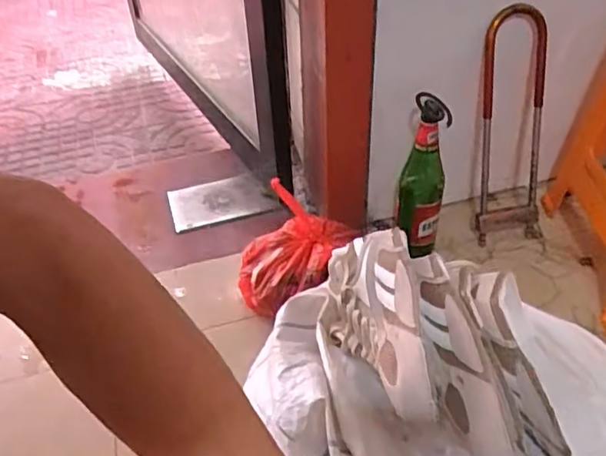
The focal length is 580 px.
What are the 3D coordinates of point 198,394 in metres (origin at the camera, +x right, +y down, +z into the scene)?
(-0.042, 0.067, 0.232)

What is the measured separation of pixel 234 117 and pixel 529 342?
2.082 feet

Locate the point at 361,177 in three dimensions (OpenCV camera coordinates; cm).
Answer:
(12.7, -11.0, 126.4)

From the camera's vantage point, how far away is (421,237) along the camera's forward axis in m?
0.927

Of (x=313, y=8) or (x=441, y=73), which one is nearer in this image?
(x=313, y=8)

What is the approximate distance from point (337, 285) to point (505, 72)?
52.2 cm

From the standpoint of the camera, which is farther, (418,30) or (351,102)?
(351,102)

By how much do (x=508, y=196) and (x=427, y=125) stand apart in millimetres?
370

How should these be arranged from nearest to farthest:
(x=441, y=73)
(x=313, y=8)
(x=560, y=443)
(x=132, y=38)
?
(x=560, y=443) → (x=313, y=8) → (x=441, y=73) → (x=132, y=38)

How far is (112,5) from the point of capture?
59.24 inches

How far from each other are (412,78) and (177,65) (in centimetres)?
50.7

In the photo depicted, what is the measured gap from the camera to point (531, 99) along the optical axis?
3.302 ft

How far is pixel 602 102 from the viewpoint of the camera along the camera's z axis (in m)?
0.937

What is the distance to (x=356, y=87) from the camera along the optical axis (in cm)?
106.0

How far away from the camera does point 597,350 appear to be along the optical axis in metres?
0.690

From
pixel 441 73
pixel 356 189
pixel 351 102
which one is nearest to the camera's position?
pixel 441 73

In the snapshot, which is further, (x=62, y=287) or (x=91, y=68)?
(x=91, y=68)

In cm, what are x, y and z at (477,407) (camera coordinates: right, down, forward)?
(17.3, 17.7, 57.1)

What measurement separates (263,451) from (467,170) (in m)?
0.986

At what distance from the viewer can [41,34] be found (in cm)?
156.9

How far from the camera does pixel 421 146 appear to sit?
85.3 cm

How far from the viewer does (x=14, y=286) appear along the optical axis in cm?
23.1

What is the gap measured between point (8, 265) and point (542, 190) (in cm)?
104.9
